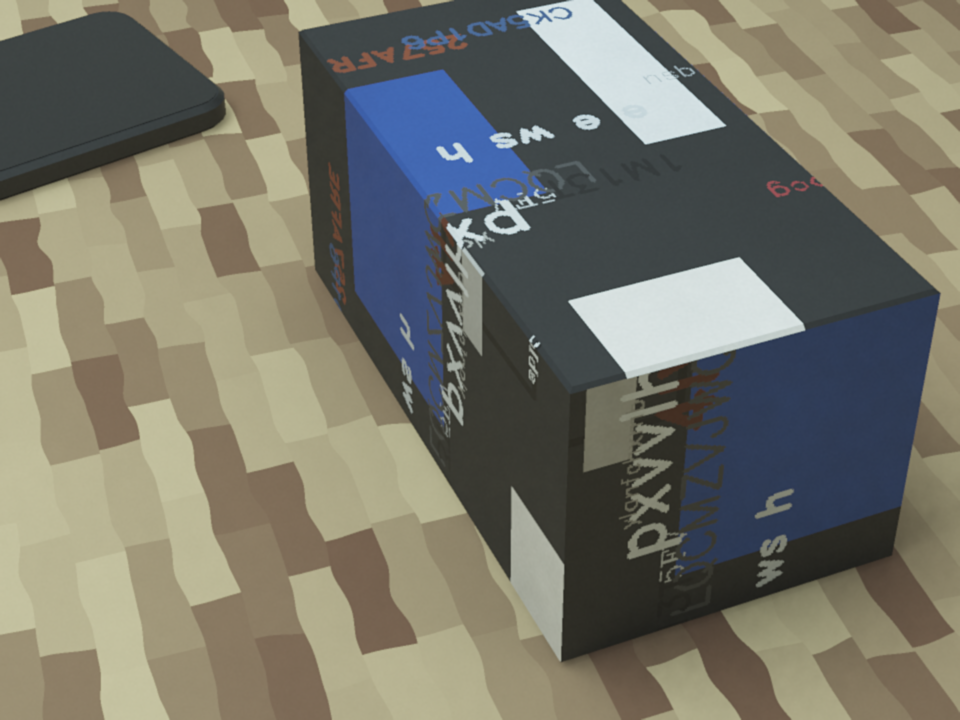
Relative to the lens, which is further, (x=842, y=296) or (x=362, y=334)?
(x=362, y=334)

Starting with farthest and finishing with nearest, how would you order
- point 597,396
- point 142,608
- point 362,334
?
point 362,334 > point 142,608 > point 597,396

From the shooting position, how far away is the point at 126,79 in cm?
49.9

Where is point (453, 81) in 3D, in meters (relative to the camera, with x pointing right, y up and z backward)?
(-0.006, 0.058, -0.380)

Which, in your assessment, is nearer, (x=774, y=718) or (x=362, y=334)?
(x=774, y=718)

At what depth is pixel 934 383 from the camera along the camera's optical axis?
0.40 m

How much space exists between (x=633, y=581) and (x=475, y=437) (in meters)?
0.04

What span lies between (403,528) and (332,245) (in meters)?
0.08

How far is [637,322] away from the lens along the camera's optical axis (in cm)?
31.2

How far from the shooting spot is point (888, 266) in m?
0.33

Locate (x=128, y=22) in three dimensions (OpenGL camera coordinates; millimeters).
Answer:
(-102, 98, -526)

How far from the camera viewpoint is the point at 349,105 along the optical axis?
376mm

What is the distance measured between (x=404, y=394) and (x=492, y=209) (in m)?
0.07

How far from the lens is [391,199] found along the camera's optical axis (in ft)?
1.20

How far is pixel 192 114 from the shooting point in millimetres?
486

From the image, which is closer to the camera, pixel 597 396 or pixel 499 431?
pixel 597 396

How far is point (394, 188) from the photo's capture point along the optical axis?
0.36 metres

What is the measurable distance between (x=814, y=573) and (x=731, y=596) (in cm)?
1.9

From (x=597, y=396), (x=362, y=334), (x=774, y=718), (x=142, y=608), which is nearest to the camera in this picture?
(x=597, y=396)

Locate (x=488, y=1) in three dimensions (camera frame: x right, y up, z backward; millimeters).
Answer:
(2, 81, -409)

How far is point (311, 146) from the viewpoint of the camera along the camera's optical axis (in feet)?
1.35

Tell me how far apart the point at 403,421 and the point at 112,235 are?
10.5cm

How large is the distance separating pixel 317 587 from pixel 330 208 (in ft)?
0.32
